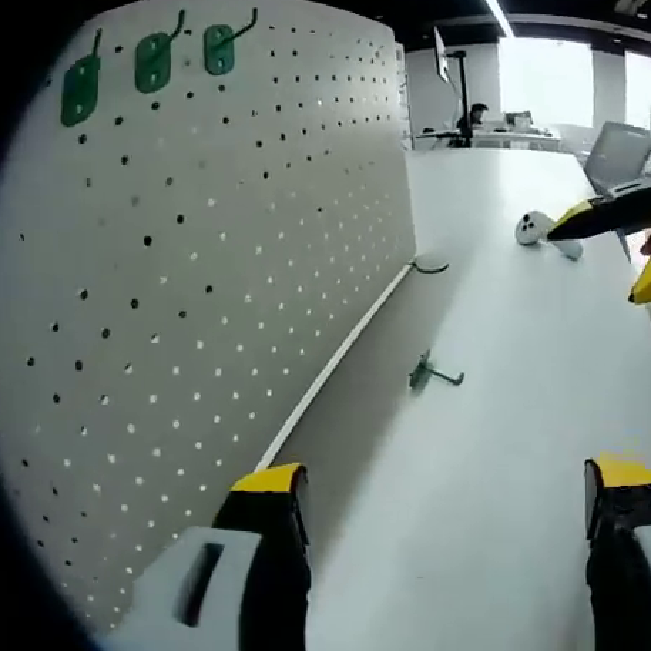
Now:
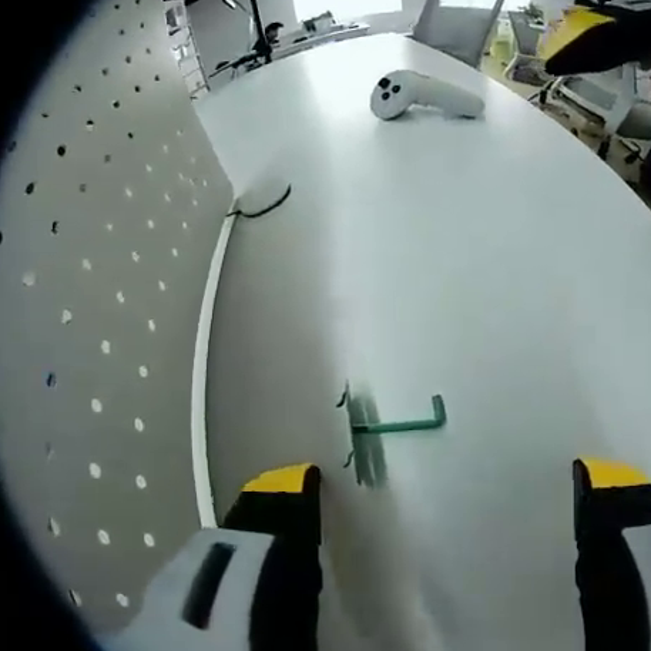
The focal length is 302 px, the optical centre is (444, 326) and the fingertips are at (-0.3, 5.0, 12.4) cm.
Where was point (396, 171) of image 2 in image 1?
[510, 279]
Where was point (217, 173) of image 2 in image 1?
[407, 217]
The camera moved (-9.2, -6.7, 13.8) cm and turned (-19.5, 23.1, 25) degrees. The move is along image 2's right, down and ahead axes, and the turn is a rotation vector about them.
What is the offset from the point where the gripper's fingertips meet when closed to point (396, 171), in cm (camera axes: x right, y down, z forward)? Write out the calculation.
In image 1: (510, 279)
Lens distortion: too large to triangulate
Depth by eye ≈ 22.2 cm
Right of the camera ≈ -3.9 cm
Down from the camera ≈ -12.7 cm
From the fingertips = (right, down, depth) − fingertips = (-3.9, -12.7, 22.2) − (-0.3, 5.0, 12.4) = (-3.6, -17.7, 9.8) cm
Would the fingertips close on that exact spot? no
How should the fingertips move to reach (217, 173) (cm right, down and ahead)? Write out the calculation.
In image 1: (407, 217)
Lens distortion: too large to triangulate
Depth by eye ≈ 17.6 cm
Right of the camera ≈ -19.2 cm
Down from the camera ≈ -13.0 cm
From the fingertips = (right, down, depth) − fingertips = (-19.2, -13.0, 17.6) − (-0.3, 5.0, 12.4) = (-18.9, -18.0, 5.2) cm
Would the fingertips close on that exact spot? no
